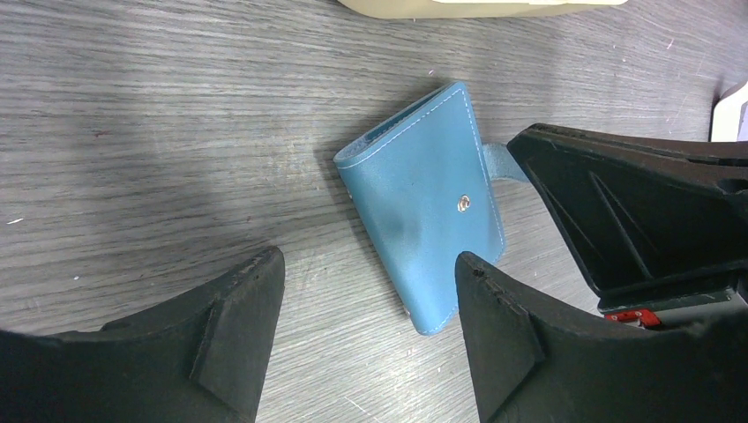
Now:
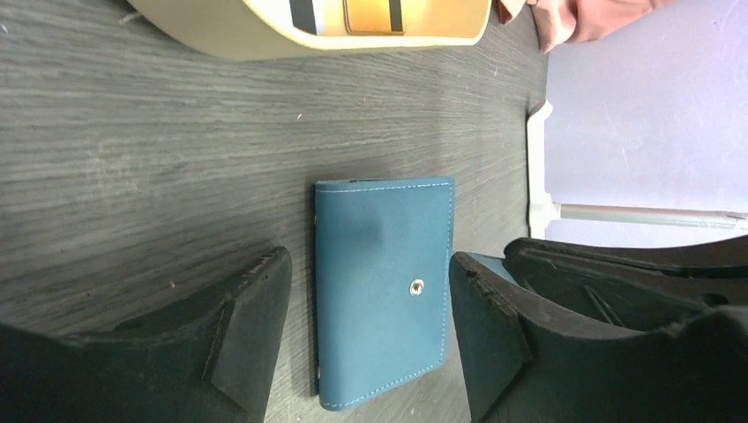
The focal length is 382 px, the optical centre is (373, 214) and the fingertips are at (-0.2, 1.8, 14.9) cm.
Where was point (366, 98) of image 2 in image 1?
[498, 61]
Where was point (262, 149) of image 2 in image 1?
[396, 95]
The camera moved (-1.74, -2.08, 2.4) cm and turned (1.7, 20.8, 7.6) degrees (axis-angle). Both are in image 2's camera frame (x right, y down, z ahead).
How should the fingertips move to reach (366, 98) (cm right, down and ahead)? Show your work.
In image 1: (498, 61)
Lens distortion: small
With the camera's turn undone = (498, 61) rotated by (-1.7, -20.8, -7.6) degrees = (336, 74)
Disparity in x = 336 - 366 = -30 px
Pixels from centre = 336 - 373 = -37 px
Depth = (focal length * move right - pixels from centre * move ahead) / disparity = (382 * (-1.74) - (-37) * 2.4) / (-30) = (-664.68 - (-88.8)) / (-30) = -575.88 / (-30) = 19.2 cm
Right of the camera = (x - centre x) * depth / focal length = (366 - 373) * 19.2 / 382 = -0.4 cm
Down from the camera = (y - centre y) * depth / focal length = (98 - 214) * 19.2 / 382 = -5.8 cm
Offset = (right, down, depth) - fingertips = (-0.4, -5.8, 19.2) - (-0.2, 1.8, 14.9) = (-0.2, -7.6, 4.3) cm
Is that point where the fingertips would close? no
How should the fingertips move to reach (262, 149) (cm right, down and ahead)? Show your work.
In image 1: (396, 95)
Lens distortion: small
With the camera's turn undone = (396, 95) rotated by (-1.7, -20.8, -7.6) degrees = (238, 109)
Disparity in y = 109 - 149 = -40 px
Pixels from centre = 109 - 214 = -105 px
Depth = (focal length * move down - pixels from centre * move ahead) / disparity = (382 * (-2.08) - (-105) * 2.4) / (-40) = (-794.56 - (-252)) / (-40) = -542.56 / (-40) = 13.6 cm
Right of the camera = (x - centre x) * depth / focal length = (262 - 373) * 13.6 / 382 = -4.0 cm
Down from the camera = (y - centre y) * depth / focal length = (149 - 214) * 13.6 / 382 = -2.3 cm
Offset = (right, down, depth) - fingertips = (-4.0, -2.3, 13.6) - (-0.2, 1.8, 14.9) = (-3.8, -4.1, -1.3) cm
Is that point where the fingertips would close? no
